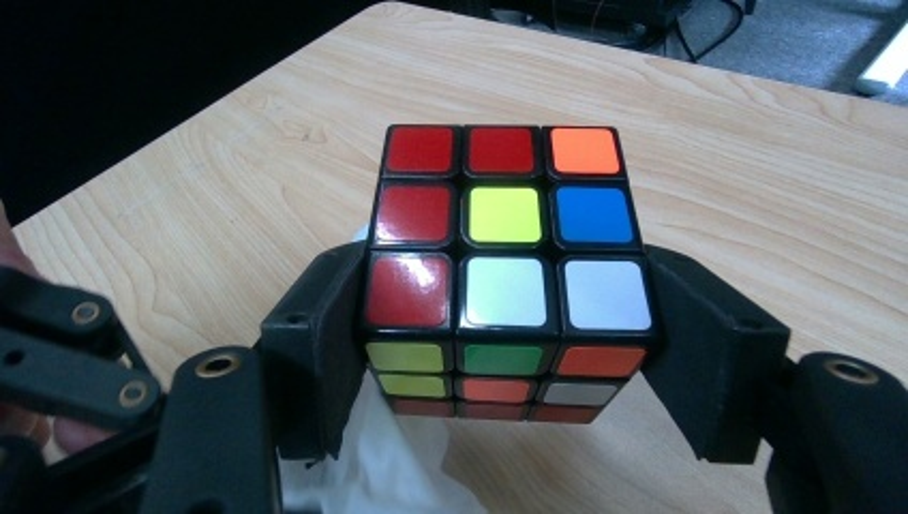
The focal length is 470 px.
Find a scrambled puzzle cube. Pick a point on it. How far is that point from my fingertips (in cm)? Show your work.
Where the fingertips would meet: at (490, 283), depth: about 11.2 cm
Scrambled puzzle cube: at (504, 258), depth: about 8.0 cm
Ahead = object depth - fingertip depth = 8.0 - 11.2 = -3.2 cm
Right of the fingertips: about 0.0 cm
Down from the fingertips: about -0.6 cm
Straight-line distance = sqrt(ahead^2 + right^2 + down^2) = sqrt((-3.2)^2 + 0.0^2 + (-0.6)^2) = 3.3 cm
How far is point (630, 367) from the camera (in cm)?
8.2
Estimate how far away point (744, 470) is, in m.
0.164
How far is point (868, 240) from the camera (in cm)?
20.9
